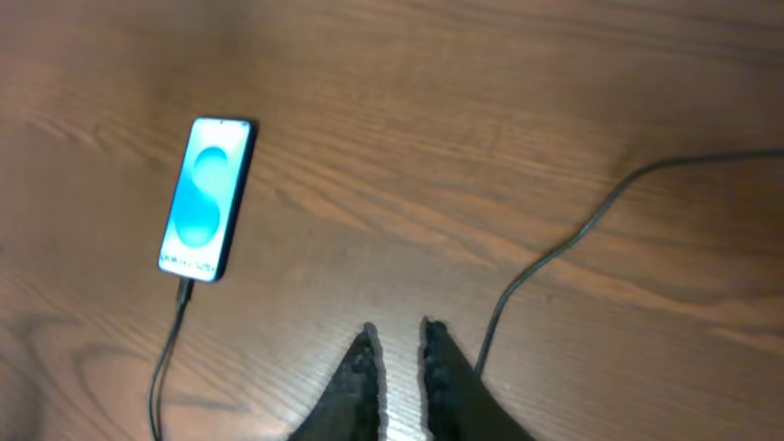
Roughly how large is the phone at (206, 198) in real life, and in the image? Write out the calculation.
Physical span ≈ 15.7 cm
Opposite edges: (188, 276), (226, 118)
Span in pixels = √((226 - 188)² + (276 - 118)²) = 163 px
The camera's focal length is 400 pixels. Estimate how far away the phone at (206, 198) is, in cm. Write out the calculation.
Distance = focal length × physical span / span in pixels = 400 × 15.7 / 163 = 38.5 cm
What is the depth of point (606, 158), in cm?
29.3
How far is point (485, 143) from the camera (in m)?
0.321
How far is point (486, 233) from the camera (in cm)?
30.9
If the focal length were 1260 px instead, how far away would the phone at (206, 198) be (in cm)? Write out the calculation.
Distance = focal length × physical span / span in pixels = 1260 × 15.7 / 163 = 121.4 cm
